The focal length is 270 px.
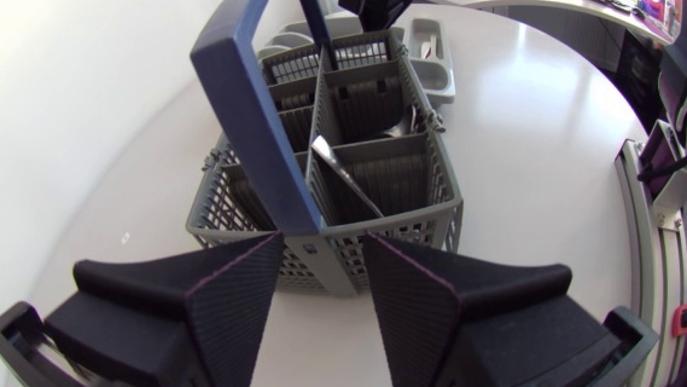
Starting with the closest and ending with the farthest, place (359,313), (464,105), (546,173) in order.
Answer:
(359,313)
(546,173)
(464,105)

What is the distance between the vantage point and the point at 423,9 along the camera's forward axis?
1.914 ft

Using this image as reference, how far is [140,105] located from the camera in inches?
19.83

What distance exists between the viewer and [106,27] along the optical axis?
0.348 meters

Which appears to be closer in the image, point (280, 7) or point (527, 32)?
point (527, 32)

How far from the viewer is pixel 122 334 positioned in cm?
3.0

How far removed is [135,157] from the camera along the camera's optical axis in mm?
446

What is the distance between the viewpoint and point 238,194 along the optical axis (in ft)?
0.652

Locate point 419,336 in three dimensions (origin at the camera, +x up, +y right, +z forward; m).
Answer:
(-0.036, 0.019, 0.060)

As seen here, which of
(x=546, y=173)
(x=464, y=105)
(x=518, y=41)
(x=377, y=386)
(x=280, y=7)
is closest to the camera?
(x=377, y=386)

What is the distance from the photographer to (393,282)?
80 mm

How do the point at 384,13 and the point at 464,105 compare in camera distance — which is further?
the point at 464,105

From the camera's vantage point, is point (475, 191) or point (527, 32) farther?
point (527, 32)

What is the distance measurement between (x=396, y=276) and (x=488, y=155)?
25.0 centimetres

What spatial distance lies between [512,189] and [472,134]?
86mm

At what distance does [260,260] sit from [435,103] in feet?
1.007

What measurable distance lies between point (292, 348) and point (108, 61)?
0.665 metres

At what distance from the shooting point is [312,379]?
0.180m

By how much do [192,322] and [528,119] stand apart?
1.253 feet

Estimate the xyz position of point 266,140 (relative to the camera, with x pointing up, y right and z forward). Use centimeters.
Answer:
(1.9, -2.9, 9.8)

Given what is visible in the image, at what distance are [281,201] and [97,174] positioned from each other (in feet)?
2.024

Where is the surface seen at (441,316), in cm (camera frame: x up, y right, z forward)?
(-2.5, 2.0, 4.9)

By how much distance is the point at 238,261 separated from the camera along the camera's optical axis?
6.4 centimetres
